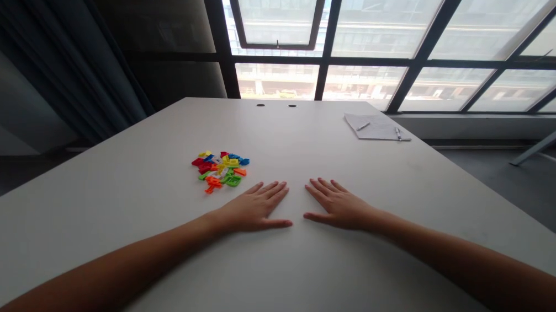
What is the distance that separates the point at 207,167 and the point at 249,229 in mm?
272

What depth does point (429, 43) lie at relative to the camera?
1.24 meters

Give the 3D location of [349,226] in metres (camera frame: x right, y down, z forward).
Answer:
(0.141, 0.180, 0.337)

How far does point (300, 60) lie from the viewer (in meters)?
1.40

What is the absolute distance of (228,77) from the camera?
1.54 meters

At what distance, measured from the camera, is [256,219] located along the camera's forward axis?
0.35 m

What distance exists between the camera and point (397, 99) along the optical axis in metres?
1.62

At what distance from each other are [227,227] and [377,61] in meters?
1.99

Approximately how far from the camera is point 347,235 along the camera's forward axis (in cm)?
33.3

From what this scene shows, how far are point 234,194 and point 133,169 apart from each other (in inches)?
23.10

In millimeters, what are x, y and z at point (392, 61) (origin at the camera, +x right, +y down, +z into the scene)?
(1029, -1128, 1425)

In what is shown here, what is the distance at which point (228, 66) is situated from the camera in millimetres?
1458

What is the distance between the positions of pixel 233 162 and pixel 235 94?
140.8cm

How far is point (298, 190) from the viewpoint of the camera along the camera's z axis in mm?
453

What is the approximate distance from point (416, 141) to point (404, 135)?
56 mm

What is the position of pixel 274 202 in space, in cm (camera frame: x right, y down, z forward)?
(-0.6, 13.9, 40.0)

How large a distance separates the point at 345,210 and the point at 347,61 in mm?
1728

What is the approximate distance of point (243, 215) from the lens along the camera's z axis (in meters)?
0.35
